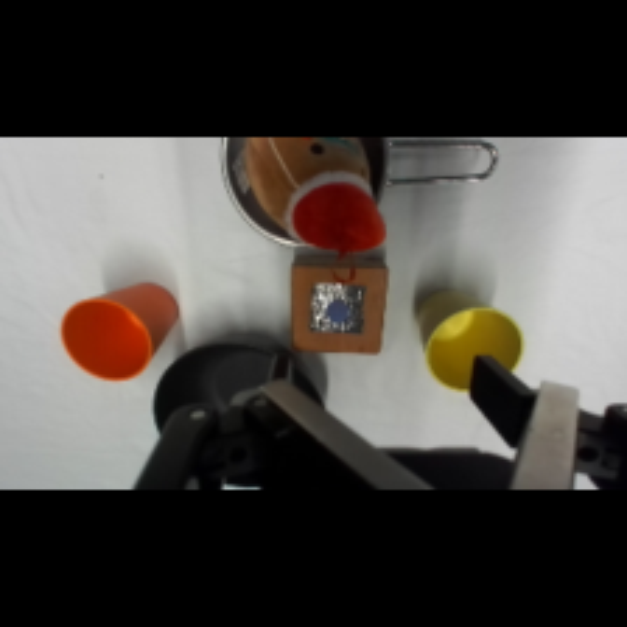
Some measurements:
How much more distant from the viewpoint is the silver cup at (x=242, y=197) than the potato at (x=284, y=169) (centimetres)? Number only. 5.6
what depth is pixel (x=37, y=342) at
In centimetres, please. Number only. 38.8
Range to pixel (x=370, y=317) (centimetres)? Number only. 32.1
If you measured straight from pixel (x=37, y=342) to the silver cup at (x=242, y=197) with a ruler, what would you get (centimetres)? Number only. 30.5
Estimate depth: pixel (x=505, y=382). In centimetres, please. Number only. 12.1
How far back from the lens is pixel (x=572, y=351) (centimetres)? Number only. 36.4
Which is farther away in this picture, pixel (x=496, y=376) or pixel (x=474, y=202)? pixel (x=474, y=202)
